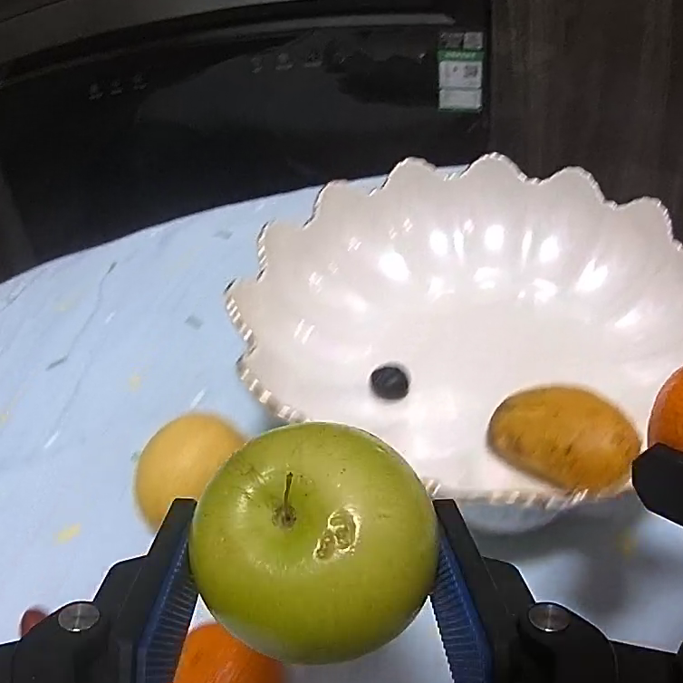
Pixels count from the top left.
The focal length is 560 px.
Is the width of the green apple over 9cm? Answer in JSON. -> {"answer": false}
In the wrist camera image, does the green apple need to be moved right or left to be at the lemon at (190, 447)? Answer in JSON. -> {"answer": "left"}
Is the lemon a place that the white scalloped bowl at (487, 280) reaches by moving closer to the camera or farther from the camera? Answer in JSON. -> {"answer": "closer"}
To bring the green apple over to the white scalloped bowl at (487, 280), does the robot need to move it down or up in the image? Answer in JSON. -> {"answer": "up"}
